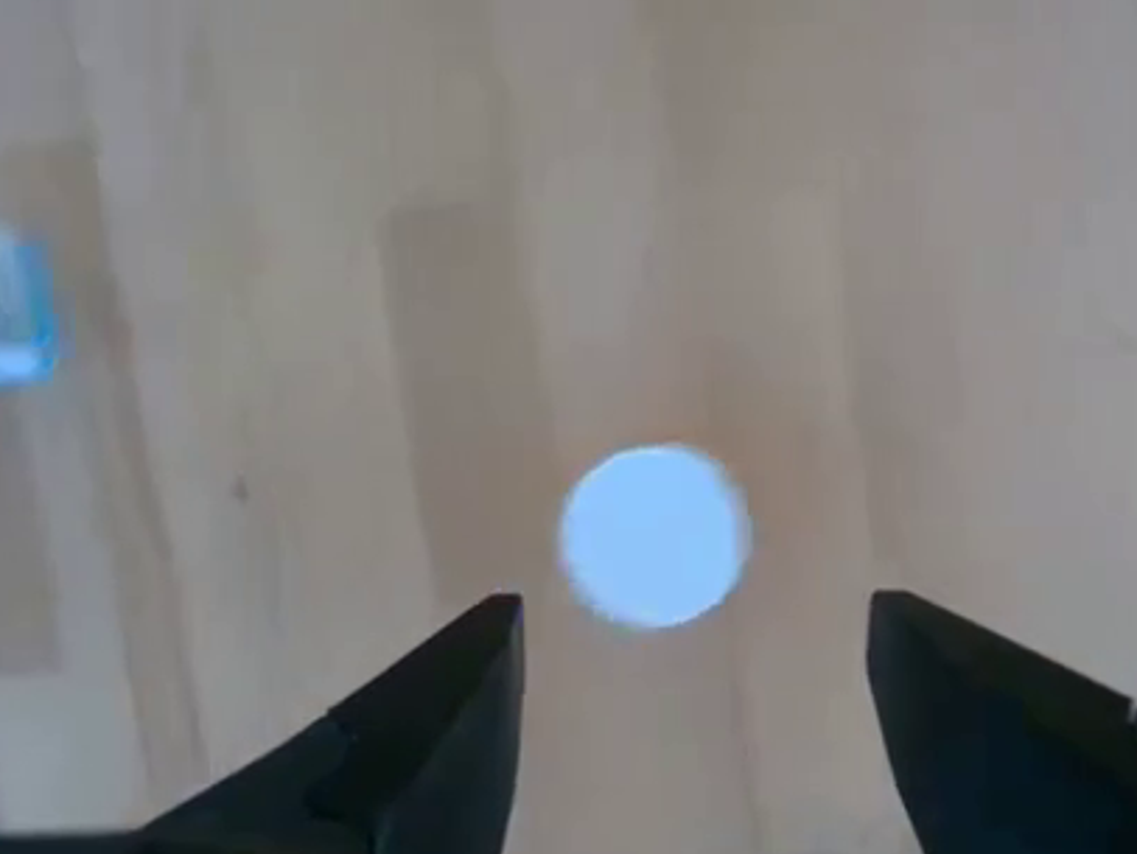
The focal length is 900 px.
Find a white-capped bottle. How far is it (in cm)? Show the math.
Location: (656, 539)
Edges: (653, 446), (653, 628)
Span in the image = 628 - 446 = 182 px
Actual span: about 4.2 cm
Depth = focal length * actual span / span in the image = 900 * 4.2 / 182 = 20.8 cm
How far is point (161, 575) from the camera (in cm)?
28.9
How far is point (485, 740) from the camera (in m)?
0.088
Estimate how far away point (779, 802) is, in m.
0.278
